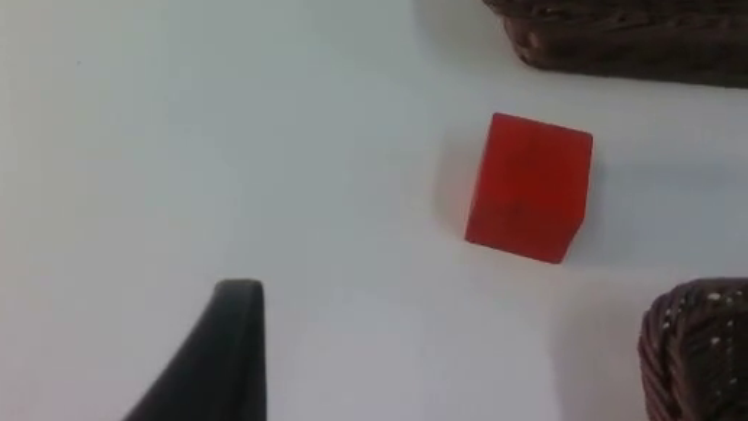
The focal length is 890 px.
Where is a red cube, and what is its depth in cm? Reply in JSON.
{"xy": [528, 189], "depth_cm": 41.7}
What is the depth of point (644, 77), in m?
0.506
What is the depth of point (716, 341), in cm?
37.7
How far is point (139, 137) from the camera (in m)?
0.494
